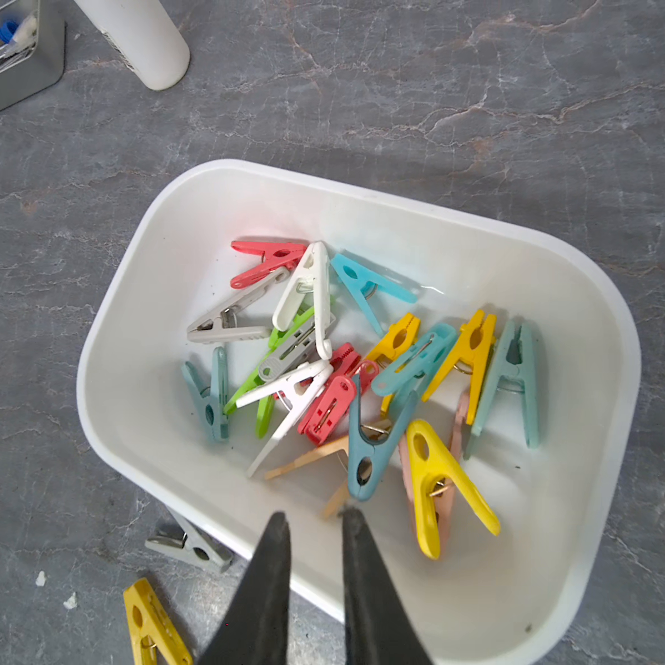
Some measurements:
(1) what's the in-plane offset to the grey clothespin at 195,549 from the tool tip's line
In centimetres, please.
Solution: left: 6.8 centimeters, then down: 12.4 centimeters
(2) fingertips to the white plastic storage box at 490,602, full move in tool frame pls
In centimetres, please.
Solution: right: 7.6 centimeters, then down: 8.0 centimeters, then forward: 3.0 centimeters
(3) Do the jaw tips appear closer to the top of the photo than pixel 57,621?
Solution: yes
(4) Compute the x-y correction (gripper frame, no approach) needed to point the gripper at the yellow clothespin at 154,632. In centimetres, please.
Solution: left: 9.0 centimeters, then down: 15.8 centimeters
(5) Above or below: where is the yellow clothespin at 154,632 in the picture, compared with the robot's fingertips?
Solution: below
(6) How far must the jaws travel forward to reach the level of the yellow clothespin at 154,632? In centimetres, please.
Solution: roughly 5.7 centimeters
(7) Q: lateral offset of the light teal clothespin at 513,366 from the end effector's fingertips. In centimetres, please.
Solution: right: 10.3 centimeters
